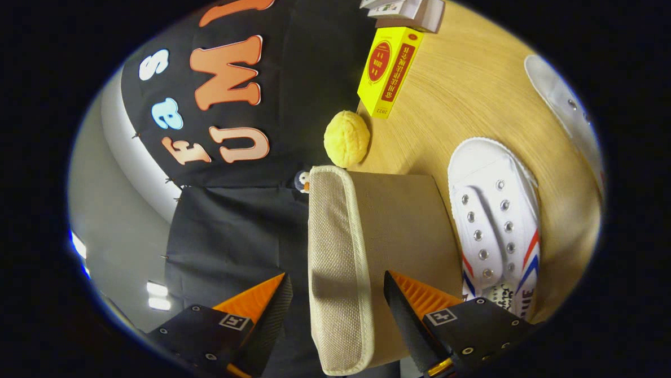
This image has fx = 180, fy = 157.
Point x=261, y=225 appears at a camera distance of 1095 millimetres.
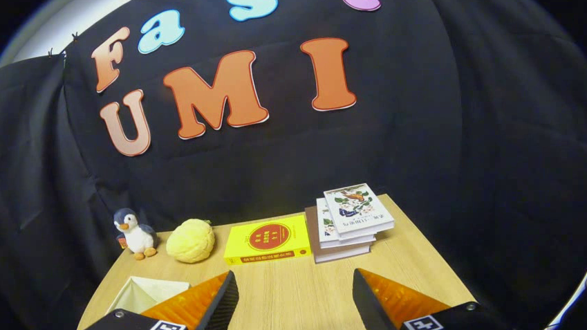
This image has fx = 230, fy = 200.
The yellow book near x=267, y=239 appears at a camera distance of 651 millimetres.
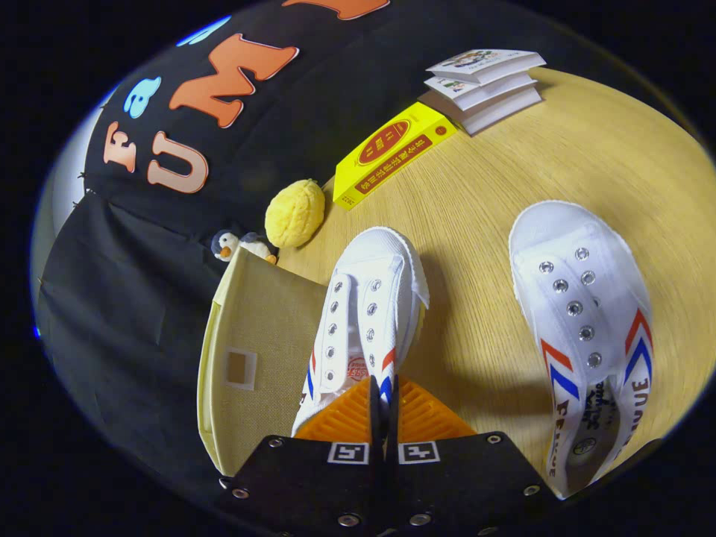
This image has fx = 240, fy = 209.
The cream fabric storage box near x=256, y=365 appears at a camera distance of 184 millimetres.
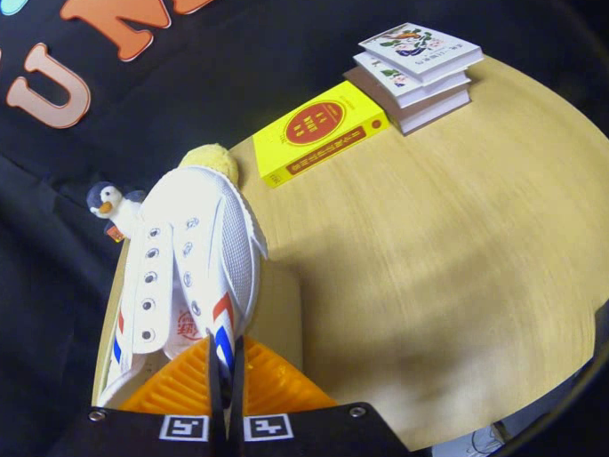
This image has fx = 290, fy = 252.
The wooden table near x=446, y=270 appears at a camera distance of 317 millimetres.
